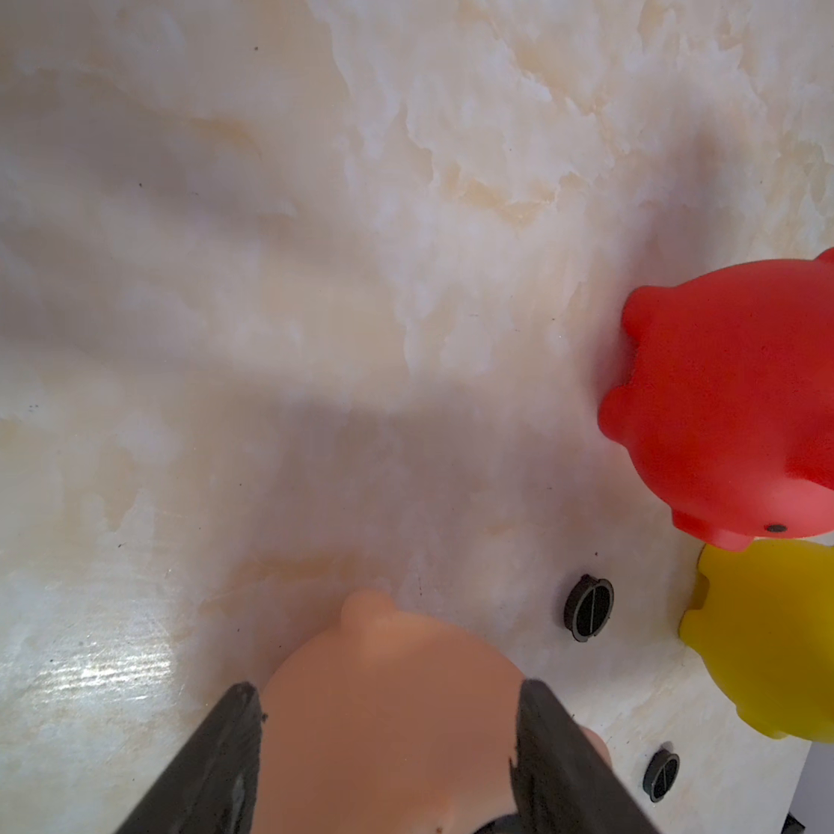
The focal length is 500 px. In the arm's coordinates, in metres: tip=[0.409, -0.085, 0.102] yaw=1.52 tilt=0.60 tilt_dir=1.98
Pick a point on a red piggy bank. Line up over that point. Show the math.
Red piggy bank: pixel (762, 413)
Spot straight below the gripper: (244, 540)
Gap right in the picture ≈ 0.177 m
Gap up in the picture ≈ 0.034 m
Picture right, in the arm's axes = (cos(yaw), sin(yaw)) = (cos(1.52), sin(1.52)) = (0.051, 0.999)
Picture up, in the arm's axes = (-sin(yaw), cos(yaw)) = (-0.999, 0.051)
Move = gap right · picture right + gap up · picture up = 0.177 · (0.051, 0.999) + 0.034 · (-0.999, 0.051) = (-0.025, 0.179) m
Goal = tip + move = (0.409, -0.085) + (-0.025, 0.179) = (0.384, 0.094) m
Distance to move = √((-0.025)² + 0.179²) = 0.181 m
Lined up already (within 0.02 m)? 0.181 ≥ 0.02, so no
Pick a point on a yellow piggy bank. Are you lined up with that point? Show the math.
Yellow piggy bank: pixel (797, 624)
Spot straight below the gripper: (244, 540)
Gap right in the picture ≈ 0.303 m
Gap up in the picture ≈ -0.099 m
Picture right, in the arm's axes = (cos(yaw), sin(yaw)) = (cos(1.52), sin(1.52)) = (0.051, 0.999)
Picture up, in the arm's axes = (-sin(yaw), cos(yaw)) = (-0.999, 0.051)
Move = gap right · picture right + gap up · picture up = 0.303 · (0.051, 0.999) + (-0.099) · (-0.999, 0.051) = (0.114, 0.298) m
Goal = tip + move = (0.409, -0.085) + (0.114, 0.298) = (0.523, 0.213) m
Distance to move = √(0.114² + 0.298²) = 0.319 m
Lined up (within 0.02 m)? 0.319 ≥ 0.02, so no
